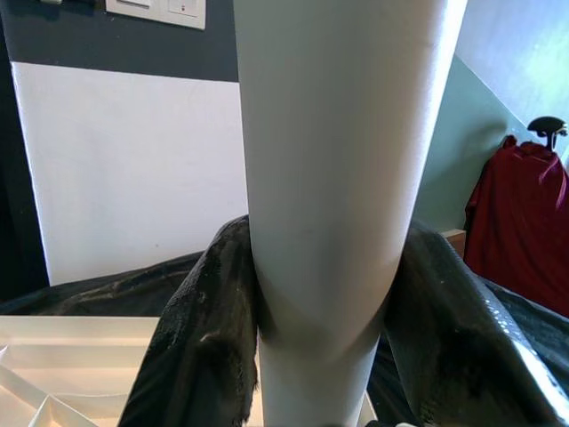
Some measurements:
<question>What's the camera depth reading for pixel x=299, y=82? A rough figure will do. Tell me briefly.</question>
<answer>Pixel x=299, y=82 has a depth from the camera of 6 cm.</answer>
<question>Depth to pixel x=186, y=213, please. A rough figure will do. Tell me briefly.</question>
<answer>Pixel x=186, y=213 appears at a camera distance of 65 cm.</answer>
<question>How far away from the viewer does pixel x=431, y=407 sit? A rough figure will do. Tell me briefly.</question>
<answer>The distance between the lens and pixel x=431, y=407 is 6 cm.</answer>
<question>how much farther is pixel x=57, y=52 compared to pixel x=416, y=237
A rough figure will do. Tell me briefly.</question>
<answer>Relative to pixel x=416, y=237, pixel x=57, y=52 is further back by 40 cm.</answer>
